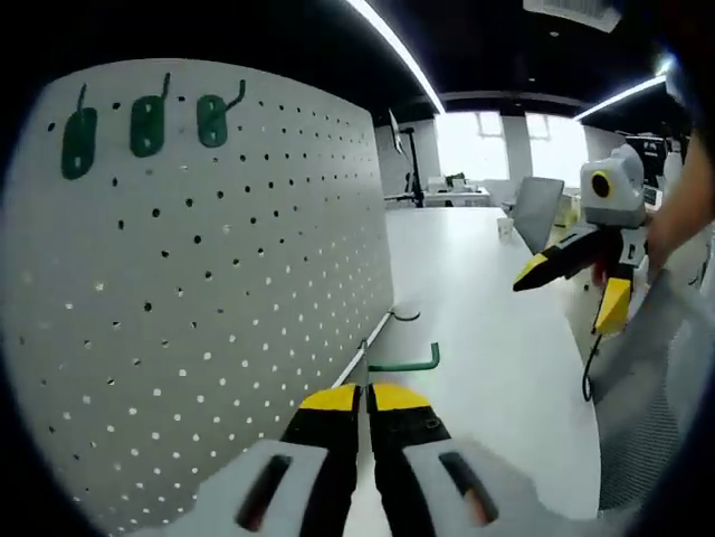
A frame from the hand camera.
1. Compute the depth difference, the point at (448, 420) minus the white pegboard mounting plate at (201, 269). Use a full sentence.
The difference in camera distance, the point at (448, 420) minus the white pegboard mounting plate at (201, 269), is 8.4 centimeters.
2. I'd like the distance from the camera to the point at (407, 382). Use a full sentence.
The point at (407, 382) appears at a camera distance of 28.6 centimeters.
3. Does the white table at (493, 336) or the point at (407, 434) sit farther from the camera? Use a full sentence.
When the white table at (493, 336) and the point at (407, 434) are compared by camera distance, the farther is the white table at (493, 336).
